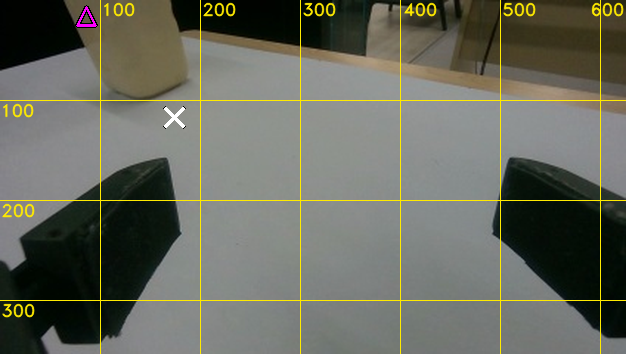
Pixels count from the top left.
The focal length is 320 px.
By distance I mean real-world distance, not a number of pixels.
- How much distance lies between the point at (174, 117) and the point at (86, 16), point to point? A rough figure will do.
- 128 mm
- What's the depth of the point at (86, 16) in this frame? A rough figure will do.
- 319 mm
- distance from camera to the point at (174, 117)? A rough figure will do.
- 338 mm
